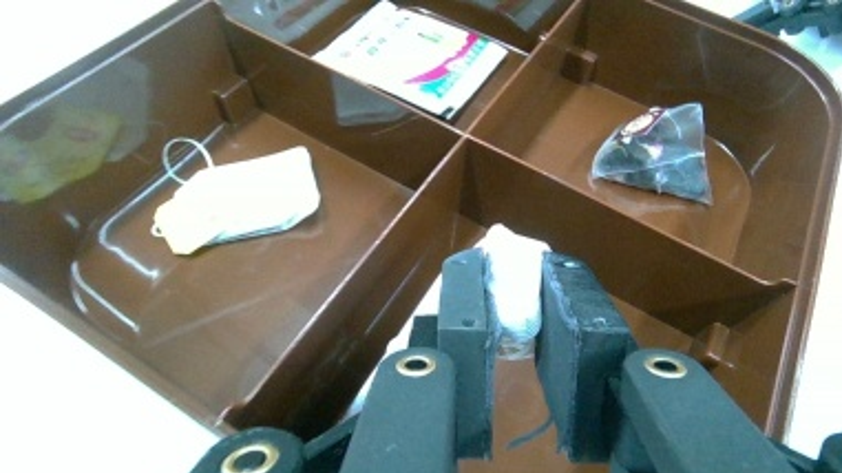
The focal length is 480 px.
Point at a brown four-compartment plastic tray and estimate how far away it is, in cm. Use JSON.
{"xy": [823, 133], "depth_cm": 19.4}
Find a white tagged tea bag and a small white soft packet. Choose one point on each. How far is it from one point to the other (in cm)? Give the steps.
White tagged tea bag: at (239, 200), depth ≈ 20.4 cm
Small white soft packet: at (511, 290), depth ≈ 10.1 cm
Offset in the image plane ≈ 11.2 cm
Depth offset = 20.4 - 10.1 = 10.3 cm
Total distance = sqrt(offset in the image plane^2 + depth offset^2) = sqrt(11.2^2 + 10.3^2) = 15.2 cm
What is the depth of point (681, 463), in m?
0.053
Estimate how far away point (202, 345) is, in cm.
18.1
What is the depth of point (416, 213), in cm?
17.0
